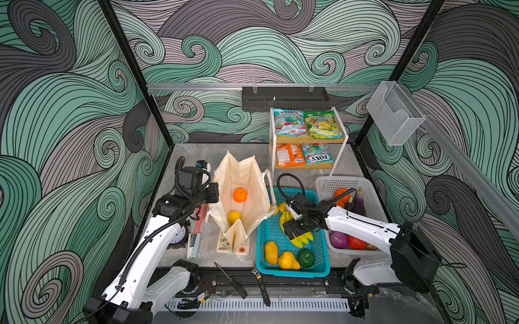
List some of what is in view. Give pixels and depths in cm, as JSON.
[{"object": "pink green candy bag", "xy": [291, 123], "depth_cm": 79.6}, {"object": "teal Fox's candy bag", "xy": [311, 150], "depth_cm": 94.7}, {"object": "white wooden shelf rack", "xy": [298, 139], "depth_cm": 78.9}, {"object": "orange Fox's candy bag", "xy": [288, 155], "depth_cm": 93.5}]
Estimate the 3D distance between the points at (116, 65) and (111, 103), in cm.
16.5
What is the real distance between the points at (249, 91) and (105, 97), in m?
0.586
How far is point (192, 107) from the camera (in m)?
1.082
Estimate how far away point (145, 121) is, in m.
1.009
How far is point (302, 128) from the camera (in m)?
0.791
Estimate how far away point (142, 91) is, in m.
0.966
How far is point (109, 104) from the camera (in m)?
0.764
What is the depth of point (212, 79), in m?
0.953
